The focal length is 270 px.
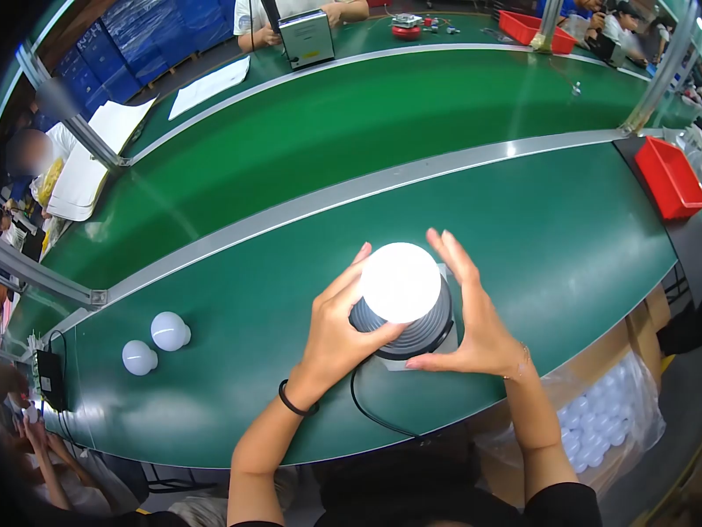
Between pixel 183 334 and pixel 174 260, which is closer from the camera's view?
pixel 183 334

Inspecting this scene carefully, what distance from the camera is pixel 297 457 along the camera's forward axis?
30.0cm

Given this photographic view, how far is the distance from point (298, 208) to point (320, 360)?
25.0cm

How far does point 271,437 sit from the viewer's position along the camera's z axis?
242 millimetres

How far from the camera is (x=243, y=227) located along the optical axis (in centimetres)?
40.5

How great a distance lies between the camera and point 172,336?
1.091 feet

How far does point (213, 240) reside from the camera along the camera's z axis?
40.6cm

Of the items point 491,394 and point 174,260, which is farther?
point 174,260

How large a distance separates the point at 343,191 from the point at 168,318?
13.36 inches

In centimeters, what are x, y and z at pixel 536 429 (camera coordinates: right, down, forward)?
(21.3, 19.9, 21.6)

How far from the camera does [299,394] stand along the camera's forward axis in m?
0.234

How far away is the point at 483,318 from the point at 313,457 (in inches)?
11.31

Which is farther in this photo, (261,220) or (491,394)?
(261,220)

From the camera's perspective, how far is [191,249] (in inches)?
16.21

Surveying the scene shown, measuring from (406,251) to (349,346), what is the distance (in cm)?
9.3

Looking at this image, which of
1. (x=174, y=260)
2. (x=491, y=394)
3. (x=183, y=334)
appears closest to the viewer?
(x=491, y=394)

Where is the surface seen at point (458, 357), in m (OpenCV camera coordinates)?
(0.095, 0.085, 0.217)

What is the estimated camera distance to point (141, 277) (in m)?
0.415

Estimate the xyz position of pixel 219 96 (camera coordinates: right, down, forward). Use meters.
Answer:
(-0.396, -0.480, 0.608)

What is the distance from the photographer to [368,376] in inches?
13.35

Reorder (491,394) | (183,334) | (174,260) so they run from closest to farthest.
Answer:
(491,394) → (183,334) → (174,260)

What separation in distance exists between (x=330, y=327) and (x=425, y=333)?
9.1cm

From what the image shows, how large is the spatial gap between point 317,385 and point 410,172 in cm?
34.4
